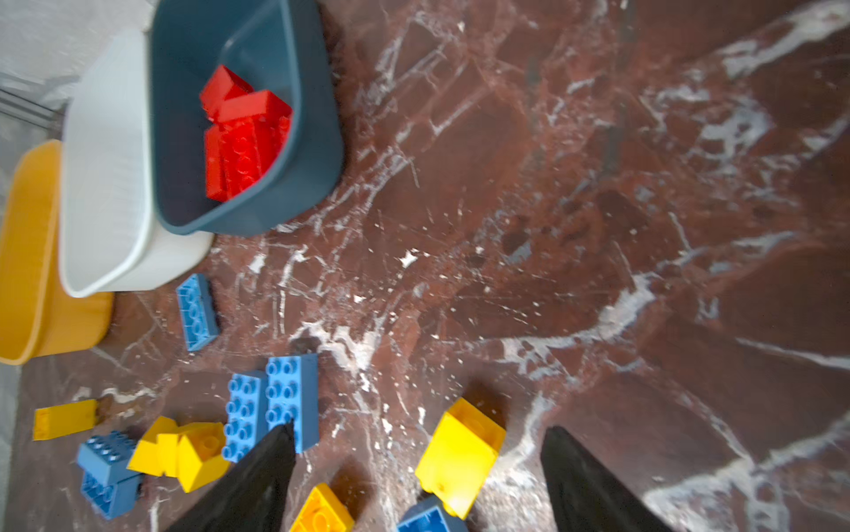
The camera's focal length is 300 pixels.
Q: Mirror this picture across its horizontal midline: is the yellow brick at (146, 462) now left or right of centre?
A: Left.
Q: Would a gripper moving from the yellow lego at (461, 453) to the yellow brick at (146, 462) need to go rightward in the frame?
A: No.
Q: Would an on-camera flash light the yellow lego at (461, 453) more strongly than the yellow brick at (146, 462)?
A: Yes.
